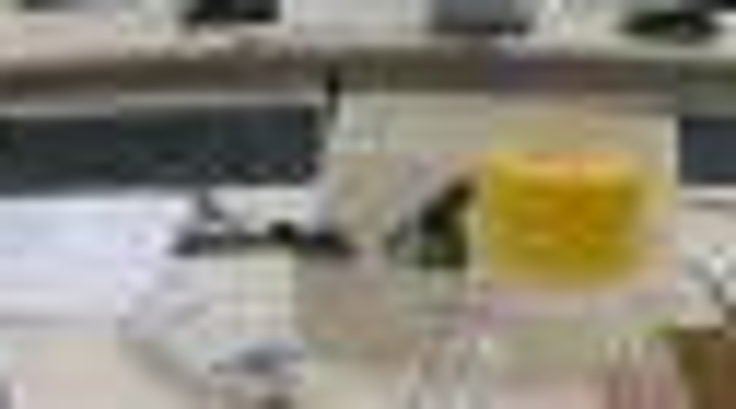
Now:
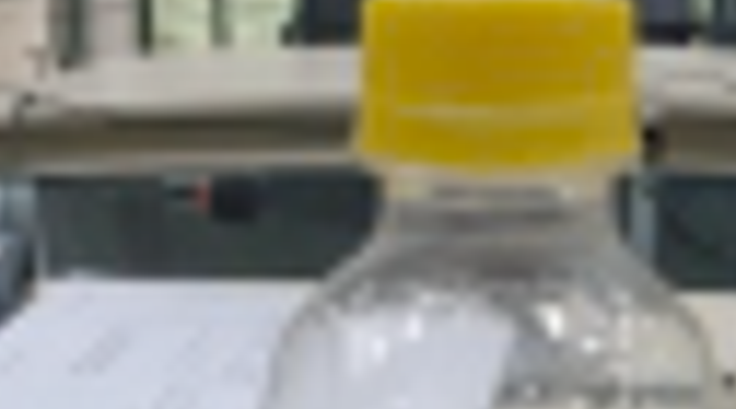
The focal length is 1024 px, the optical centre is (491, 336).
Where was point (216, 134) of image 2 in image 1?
out of view
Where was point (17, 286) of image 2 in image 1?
out of view
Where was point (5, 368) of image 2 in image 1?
out of view
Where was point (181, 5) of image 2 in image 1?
out of view
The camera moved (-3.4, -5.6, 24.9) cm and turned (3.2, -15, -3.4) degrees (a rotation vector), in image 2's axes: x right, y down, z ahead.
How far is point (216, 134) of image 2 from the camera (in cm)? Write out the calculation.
In image 1: out of view, so can't triangulate
Depth ≈ 169.1 cm
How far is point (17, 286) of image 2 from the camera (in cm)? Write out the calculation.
In image 1: out of view, so can't triangulate
Depth ≈ 63.0 cm
